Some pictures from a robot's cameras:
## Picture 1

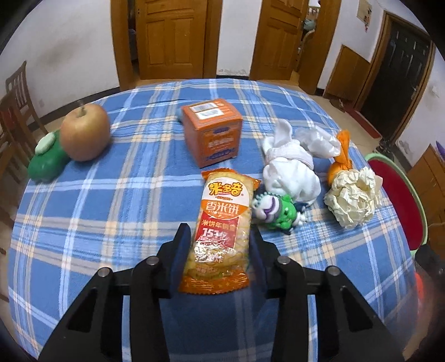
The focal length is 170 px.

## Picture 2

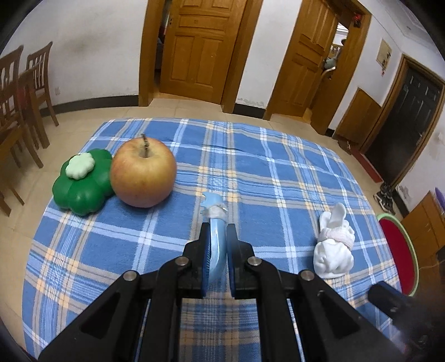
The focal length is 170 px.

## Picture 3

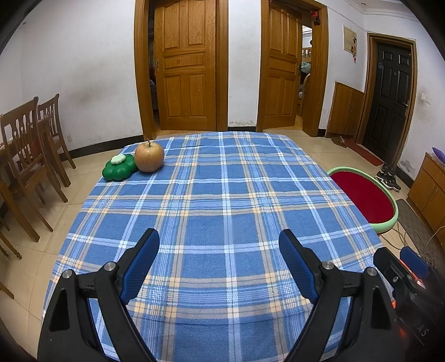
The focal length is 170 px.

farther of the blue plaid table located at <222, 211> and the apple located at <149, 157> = The apple
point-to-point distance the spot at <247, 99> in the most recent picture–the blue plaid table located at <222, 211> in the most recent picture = 70.6 inches
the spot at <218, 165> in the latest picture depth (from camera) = 14.9 inches
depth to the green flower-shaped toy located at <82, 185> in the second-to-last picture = 5.3 inches
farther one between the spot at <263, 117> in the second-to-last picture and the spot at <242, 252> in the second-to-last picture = The spot at <263, 117> in the second-to-last picture
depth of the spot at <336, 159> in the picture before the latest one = 13.3 inches
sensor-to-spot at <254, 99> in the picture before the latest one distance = 63.0 inches
